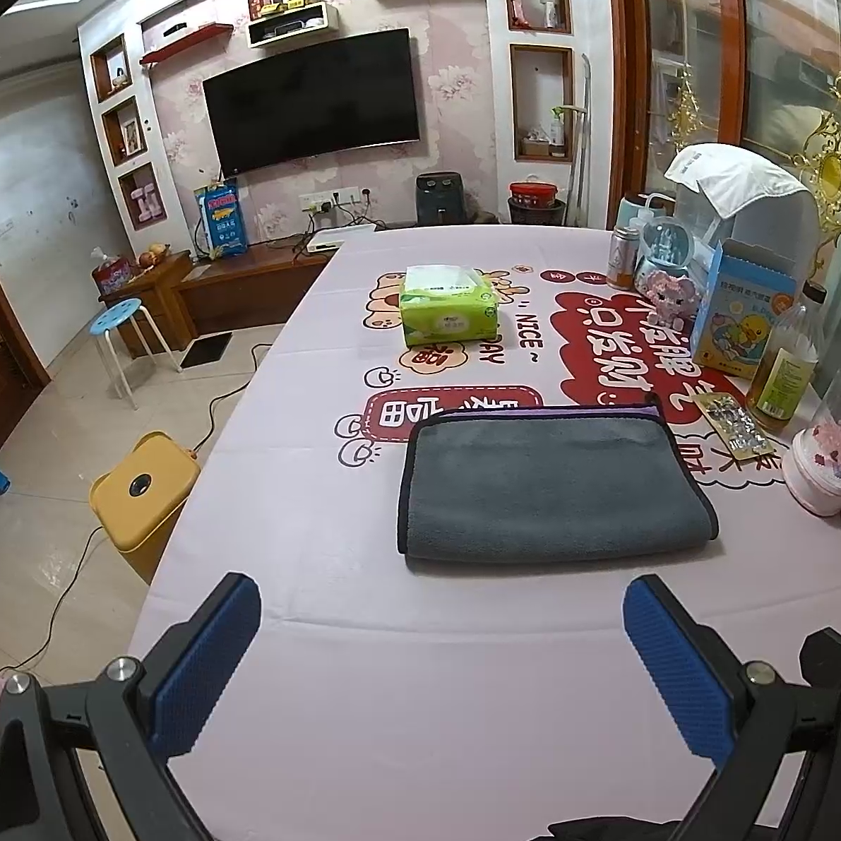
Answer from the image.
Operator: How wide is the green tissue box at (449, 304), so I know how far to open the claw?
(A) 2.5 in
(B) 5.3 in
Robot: (B) 5.3 in
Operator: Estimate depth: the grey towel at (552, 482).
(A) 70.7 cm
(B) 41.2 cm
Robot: (B) 41.2 cm
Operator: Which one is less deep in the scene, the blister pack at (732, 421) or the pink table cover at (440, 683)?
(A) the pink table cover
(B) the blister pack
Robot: (A) the pink table cover
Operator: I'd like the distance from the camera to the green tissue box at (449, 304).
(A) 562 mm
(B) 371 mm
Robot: (A) 562 mm
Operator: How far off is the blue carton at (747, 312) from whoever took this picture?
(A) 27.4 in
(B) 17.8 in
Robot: (B) 17.8 in
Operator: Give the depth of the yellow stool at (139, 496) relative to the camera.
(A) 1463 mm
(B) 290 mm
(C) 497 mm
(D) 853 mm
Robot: (D) 853 mm
